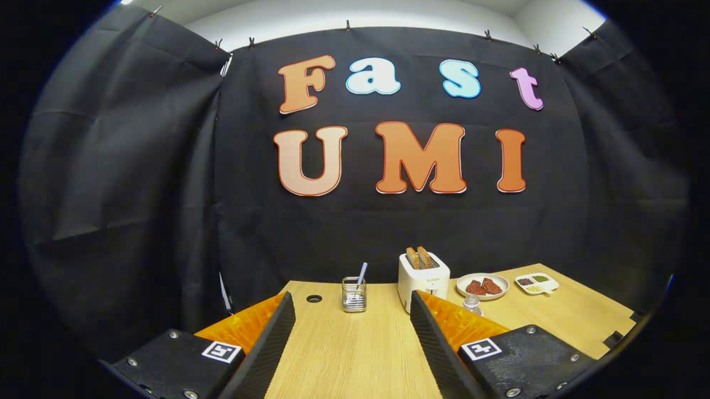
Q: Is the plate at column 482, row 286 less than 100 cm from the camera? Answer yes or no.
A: Yes
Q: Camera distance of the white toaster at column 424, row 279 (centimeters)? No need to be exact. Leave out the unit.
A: 57
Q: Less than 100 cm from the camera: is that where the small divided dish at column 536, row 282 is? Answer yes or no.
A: Yes
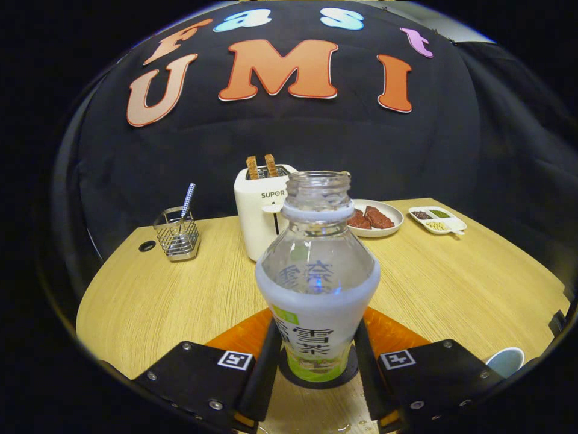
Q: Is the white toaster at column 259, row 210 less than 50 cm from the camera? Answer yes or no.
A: Yes
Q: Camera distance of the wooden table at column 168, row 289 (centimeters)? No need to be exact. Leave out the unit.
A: 29
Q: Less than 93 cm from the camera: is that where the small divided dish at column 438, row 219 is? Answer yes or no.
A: Yes
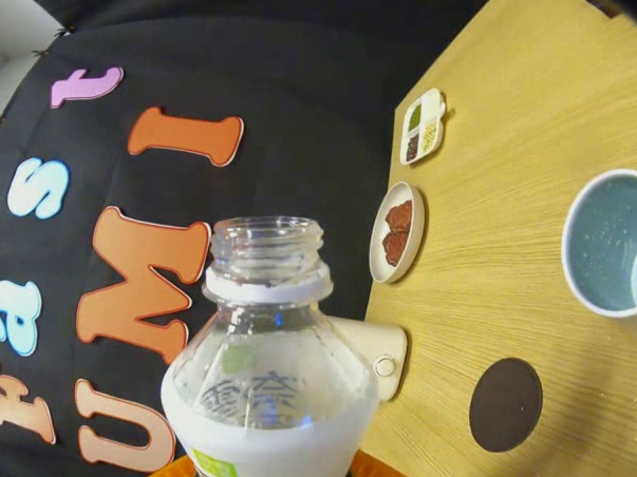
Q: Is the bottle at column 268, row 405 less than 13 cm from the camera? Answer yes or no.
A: Yes
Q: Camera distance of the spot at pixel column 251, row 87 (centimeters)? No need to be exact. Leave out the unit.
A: 90
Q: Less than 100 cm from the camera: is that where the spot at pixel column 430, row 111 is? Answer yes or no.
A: Yes
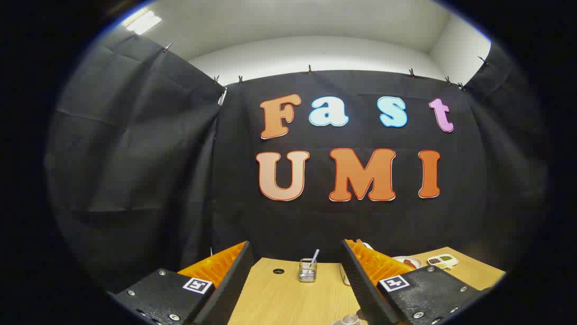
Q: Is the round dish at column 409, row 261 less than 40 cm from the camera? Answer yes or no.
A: No
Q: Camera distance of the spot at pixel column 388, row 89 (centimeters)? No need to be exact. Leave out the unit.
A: 98
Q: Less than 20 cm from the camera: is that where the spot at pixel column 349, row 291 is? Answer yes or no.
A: No
